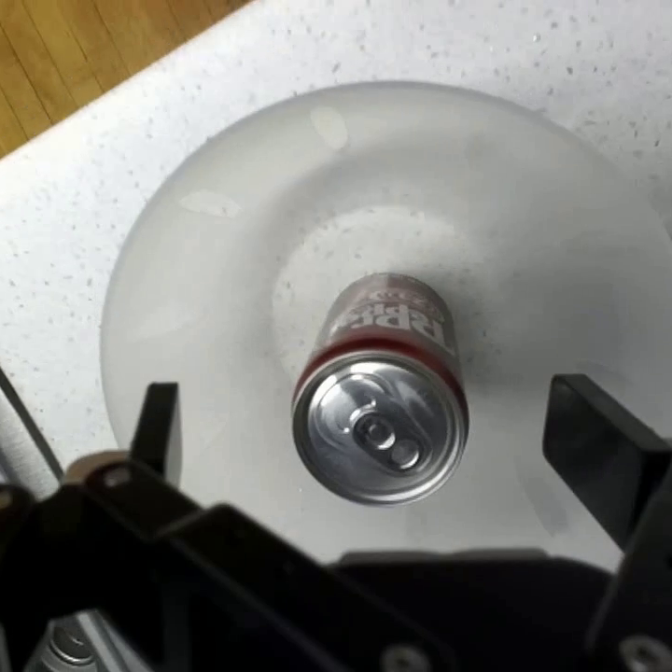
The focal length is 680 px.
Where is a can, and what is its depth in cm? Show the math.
Location: (381, 416)
Edge pixels: (296, 389), (462, 389)
Size in the image = 462 − 296 = 166 px
Physical size ≈ 4.7 cm
Depth = focal length × physical size ÷ size in the image = 680 × 4.7 ÷ 166 = 19.3 cm
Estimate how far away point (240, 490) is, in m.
0.338
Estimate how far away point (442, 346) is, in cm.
21.1
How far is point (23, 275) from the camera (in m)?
0.348
